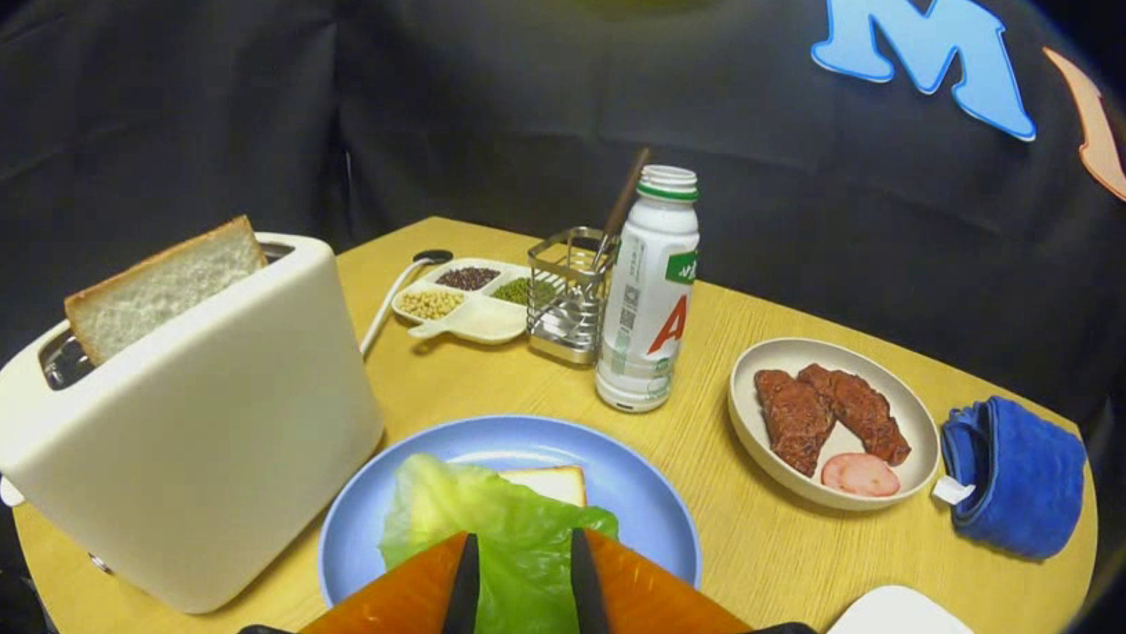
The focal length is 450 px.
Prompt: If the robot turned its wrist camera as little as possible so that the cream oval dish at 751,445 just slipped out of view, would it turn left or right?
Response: left

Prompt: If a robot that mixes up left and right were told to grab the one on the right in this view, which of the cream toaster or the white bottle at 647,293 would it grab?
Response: the cream toaster

